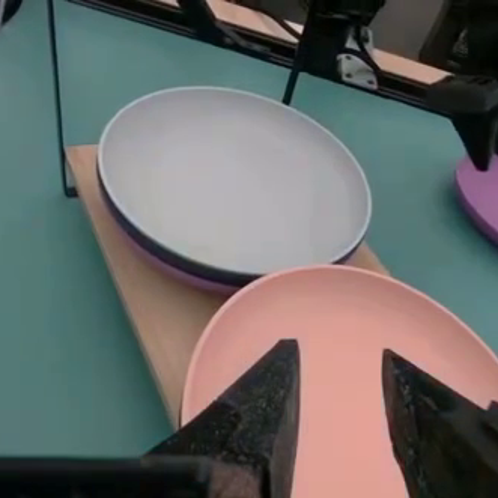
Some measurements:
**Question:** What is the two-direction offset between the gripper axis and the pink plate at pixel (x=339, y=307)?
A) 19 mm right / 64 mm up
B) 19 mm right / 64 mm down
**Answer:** B)

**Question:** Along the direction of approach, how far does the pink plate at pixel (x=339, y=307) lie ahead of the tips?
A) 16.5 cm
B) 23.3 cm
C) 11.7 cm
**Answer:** A)

